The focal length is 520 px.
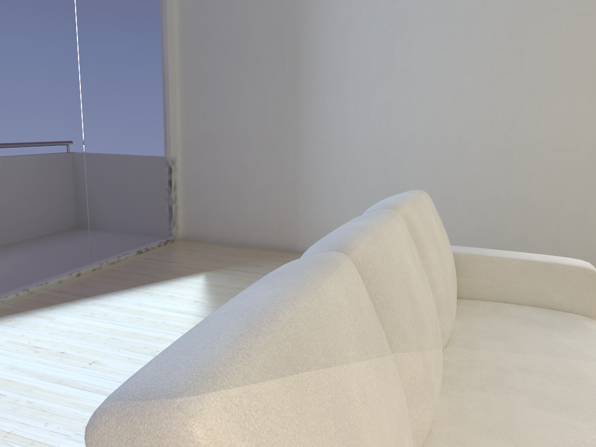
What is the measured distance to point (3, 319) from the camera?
2.86 meters

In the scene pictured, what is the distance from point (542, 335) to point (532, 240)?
7.15 feet

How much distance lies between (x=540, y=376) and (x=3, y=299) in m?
2.95

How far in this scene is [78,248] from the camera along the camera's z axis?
370cm

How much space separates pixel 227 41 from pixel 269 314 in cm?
406

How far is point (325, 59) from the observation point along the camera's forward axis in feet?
13.4

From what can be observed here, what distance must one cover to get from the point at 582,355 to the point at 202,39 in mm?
3836

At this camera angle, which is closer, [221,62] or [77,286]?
[77,286]

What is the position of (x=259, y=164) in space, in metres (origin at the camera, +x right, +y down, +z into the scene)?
(-0.33, -0.51, 4.45)

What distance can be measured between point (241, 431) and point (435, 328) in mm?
988

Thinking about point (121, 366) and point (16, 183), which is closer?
point (121, 366)

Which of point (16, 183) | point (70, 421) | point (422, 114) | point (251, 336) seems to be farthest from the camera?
point (422, 114)

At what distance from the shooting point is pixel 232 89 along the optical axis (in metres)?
4.42

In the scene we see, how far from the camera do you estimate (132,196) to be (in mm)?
4202

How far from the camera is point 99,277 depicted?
3658 millimetres

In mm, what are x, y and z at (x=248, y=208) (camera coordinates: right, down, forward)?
(-441, -131, 4571)

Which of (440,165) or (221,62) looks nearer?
(440,165)

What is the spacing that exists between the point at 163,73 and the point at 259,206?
1.41 metres

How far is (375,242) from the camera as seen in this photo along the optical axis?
3.90 ft

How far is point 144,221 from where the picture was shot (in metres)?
4.37

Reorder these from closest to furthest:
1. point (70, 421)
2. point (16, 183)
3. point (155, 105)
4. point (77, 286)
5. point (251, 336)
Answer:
point (251, 336) < point (70, 421) < point (16, 183) < point (77, 286) < point (155, 105)

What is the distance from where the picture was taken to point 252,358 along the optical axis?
0.60m

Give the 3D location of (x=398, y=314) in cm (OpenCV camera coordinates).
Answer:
(22, 20, 115)
